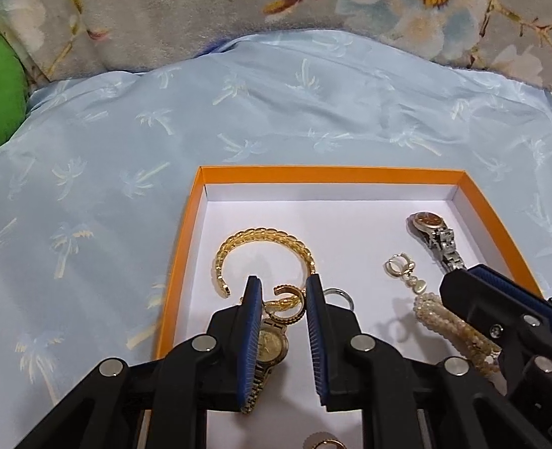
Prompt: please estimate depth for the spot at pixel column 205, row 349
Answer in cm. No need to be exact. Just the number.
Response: 8

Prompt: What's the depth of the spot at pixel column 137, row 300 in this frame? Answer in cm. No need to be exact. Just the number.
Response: 16

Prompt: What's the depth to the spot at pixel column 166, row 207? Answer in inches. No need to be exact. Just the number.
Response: 9

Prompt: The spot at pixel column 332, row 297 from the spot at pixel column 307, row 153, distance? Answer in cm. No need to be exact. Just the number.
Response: 15

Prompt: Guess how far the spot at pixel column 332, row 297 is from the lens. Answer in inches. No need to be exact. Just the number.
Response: 7

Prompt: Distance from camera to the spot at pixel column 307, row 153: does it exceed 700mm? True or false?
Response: false

